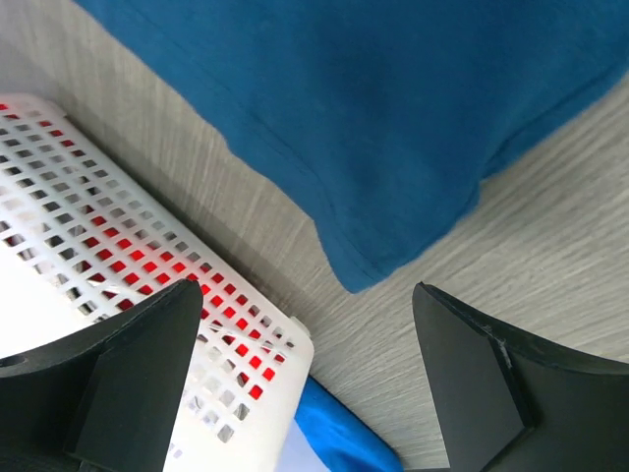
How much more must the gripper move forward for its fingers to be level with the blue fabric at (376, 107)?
about 0.044m
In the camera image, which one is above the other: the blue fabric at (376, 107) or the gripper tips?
the blue fabric at (376, 107)
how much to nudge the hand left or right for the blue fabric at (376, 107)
right 0.026m
